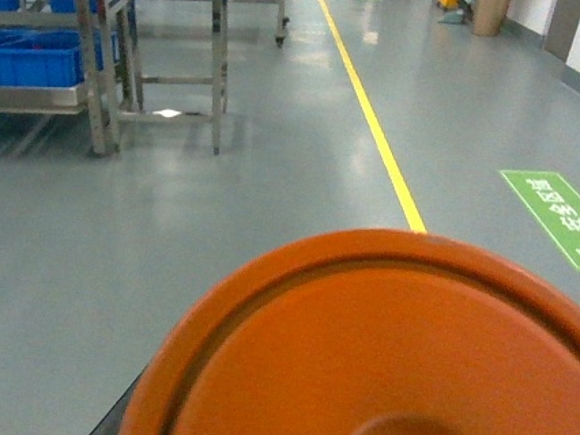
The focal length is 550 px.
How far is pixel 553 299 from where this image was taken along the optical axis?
0.084 m

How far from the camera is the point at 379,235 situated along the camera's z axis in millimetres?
85

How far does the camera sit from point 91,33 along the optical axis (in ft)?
6.957

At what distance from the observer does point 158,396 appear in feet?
0.281

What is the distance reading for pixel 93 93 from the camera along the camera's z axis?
2239mm

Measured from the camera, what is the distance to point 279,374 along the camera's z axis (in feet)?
0.290

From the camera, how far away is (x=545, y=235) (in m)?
2.091

